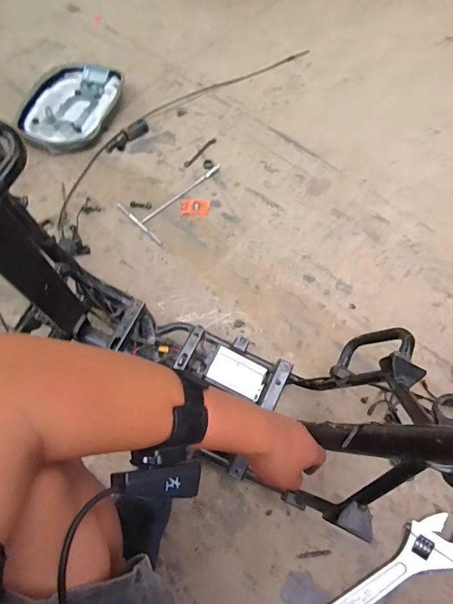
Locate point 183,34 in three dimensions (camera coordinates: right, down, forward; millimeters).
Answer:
(-153, -906, 1508)

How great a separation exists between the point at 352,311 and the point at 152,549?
0.63m

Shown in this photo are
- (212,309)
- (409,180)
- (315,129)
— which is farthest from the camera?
(315,129)

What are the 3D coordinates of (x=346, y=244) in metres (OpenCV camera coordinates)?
(0.292, -0.131, 0.994)

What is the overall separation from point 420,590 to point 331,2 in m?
1.89

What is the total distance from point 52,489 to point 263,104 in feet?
4.25

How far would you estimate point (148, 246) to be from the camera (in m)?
0.99

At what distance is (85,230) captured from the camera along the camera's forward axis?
3.310 feet

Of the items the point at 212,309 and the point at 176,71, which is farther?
the point at 176,71

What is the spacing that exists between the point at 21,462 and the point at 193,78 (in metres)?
1.42

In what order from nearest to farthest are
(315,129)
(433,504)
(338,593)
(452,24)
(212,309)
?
(338,593)
(433,504)
(212,309)
(315,129)
(452,24)

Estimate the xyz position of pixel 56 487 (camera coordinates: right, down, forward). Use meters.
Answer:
(-0.117, 0.128, 0.249)

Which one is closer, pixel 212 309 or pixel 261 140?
pixel 212 309

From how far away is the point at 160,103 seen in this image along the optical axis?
1316 mm

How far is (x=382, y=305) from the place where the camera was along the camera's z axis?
89.4 centimetres

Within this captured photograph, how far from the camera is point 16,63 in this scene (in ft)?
4.50

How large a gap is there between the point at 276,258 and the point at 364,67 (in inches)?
33.13

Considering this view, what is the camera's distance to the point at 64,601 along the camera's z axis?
236mm

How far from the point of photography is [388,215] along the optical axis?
1034 mm

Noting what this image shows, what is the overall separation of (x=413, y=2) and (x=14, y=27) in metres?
1.45

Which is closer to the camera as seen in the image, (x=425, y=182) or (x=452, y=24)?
(x=425, y=182)

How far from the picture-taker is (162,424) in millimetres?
285

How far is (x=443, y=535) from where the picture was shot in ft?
2.04
